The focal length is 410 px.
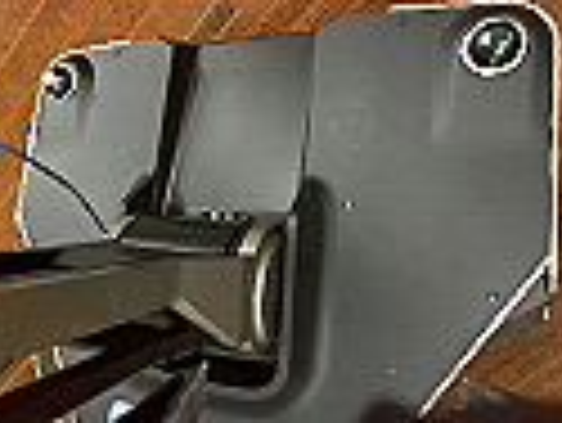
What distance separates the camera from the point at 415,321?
1.260 feet

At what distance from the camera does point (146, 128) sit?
1.688 ft

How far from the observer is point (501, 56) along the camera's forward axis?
38.6 cm

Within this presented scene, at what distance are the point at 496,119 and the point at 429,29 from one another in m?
0.117

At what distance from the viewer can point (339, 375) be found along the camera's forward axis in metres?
0.392

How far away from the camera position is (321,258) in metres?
0.411

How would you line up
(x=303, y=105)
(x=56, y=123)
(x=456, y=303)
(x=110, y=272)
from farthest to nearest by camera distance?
(x=56, y=123), (x=303, y=105), (x=456, y=303), (x=110, y=272)

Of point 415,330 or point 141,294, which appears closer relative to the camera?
point 141,294

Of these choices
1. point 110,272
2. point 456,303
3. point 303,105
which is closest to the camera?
point 110,272

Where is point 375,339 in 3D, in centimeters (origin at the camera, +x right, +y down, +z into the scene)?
(9.0, 12.2, 38.9)

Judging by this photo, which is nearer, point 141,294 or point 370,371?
point 141,294

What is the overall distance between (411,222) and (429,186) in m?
0.039

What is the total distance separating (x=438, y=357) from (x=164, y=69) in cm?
45.6

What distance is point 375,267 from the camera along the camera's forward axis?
1.309ft

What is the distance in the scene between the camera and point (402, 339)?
1.261ft

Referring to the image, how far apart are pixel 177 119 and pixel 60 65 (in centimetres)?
19.2

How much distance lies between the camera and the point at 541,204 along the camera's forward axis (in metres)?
0.372

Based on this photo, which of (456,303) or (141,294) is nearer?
(141,294)

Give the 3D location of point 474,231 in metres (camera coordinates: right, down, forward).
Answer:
(0.180, 0.019, 0.384)

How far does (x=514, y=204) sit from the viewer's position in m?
0.378

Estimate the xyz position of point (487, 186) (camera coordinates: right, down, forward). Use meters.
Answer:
(0.193, -0.023, 0.386)

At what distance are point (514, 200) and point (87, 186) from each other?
0.496m

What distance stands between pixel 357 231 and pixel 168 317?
20.1 centimetres
